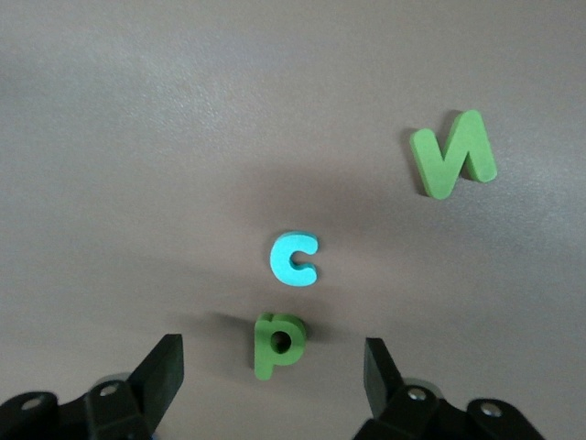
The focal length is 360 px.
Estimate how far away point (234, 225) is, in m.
0.17
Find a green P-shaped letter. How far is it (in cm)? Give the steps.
Pixel: (279, 334)
Edge pixels: (255, 346), (304, 346)
Size in the image = 304 - 255 = 49 px
Actual size ~ 2.4 cm
Depth = focal length * actual size / size in the image = 360 * 2.4 / 49 = 17.6 cm
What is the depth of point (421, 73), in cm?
15.2
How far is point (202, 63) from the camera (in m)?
0.15
